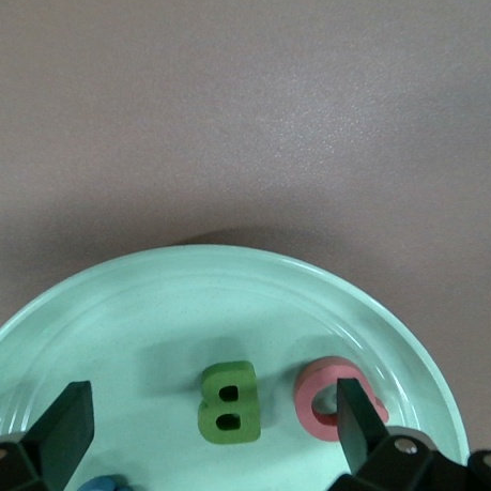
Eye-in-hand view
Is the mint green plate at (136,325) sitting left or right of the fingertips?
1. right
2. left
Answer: 2.
